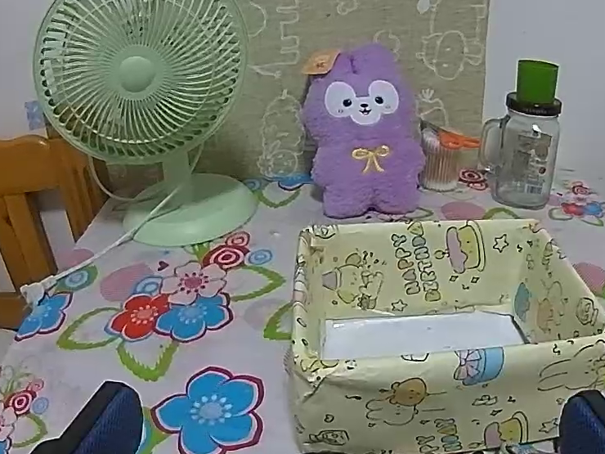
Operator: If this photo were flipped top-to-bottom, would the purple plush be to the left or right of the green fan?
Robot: right
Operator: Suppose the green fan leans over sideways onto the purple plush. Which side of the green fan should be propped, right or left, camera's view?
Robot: right
